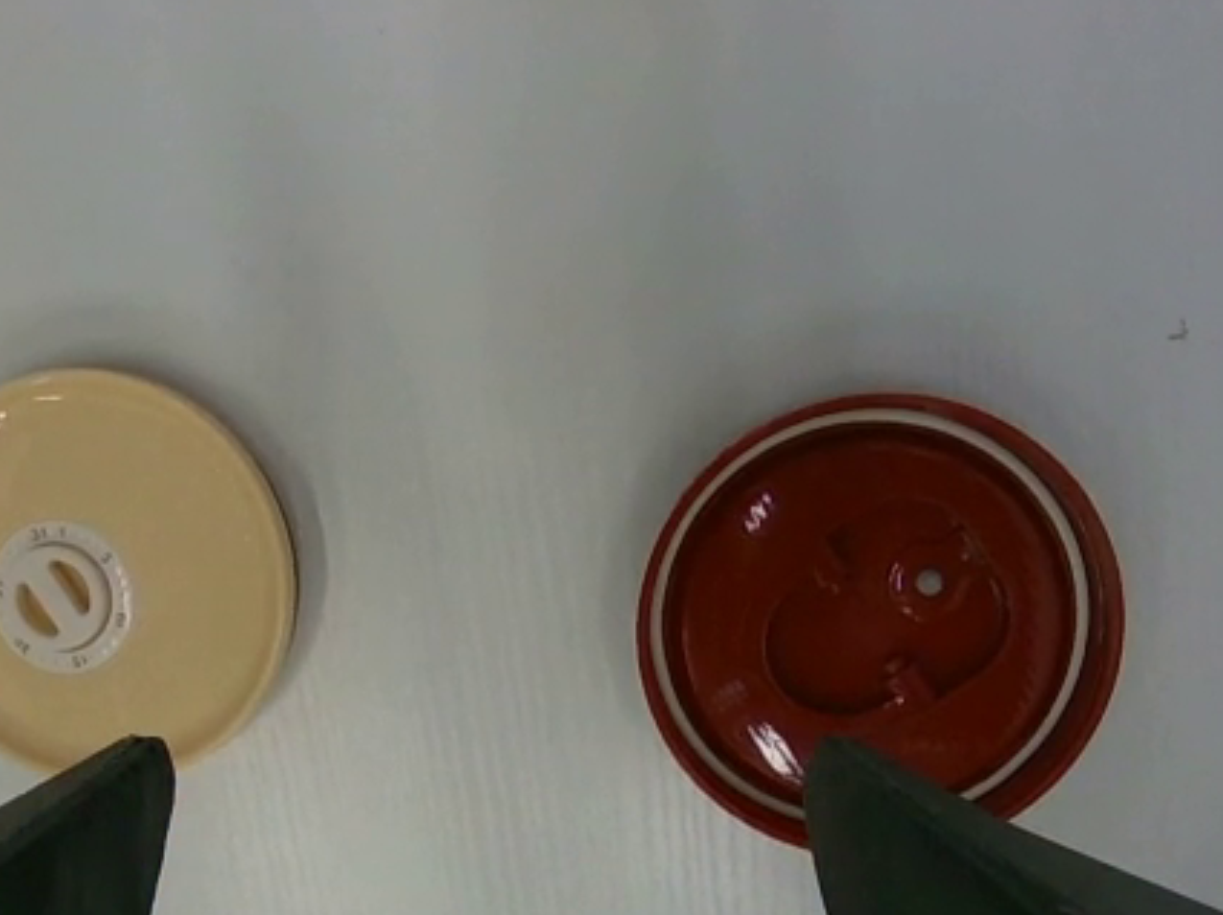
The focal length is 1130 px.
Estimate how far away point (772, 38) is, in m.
0.272
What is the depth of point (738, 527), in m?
0.285
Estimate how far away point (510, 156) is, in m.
0.285
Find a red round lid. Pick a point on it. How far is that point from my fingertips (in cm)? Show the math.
Where the fingertips would meet: at (484, 769), depth ~ 14.9 cm
Red round lid: at (884, 574), depth ~ 28.5 cm
Ahead = object depth - fingertip depth = 28.5 - 14.9 = 13.6 cm
Right of the fingertips ~ 10.0 cm
Down from the fingertips ~ -3.2 cm
Total distance = sqrt(ahead**2 + right**2 + down**2) = sqrt(13.6**2 + 10.0**2 + (-3.2)**2) = 17.2 cm
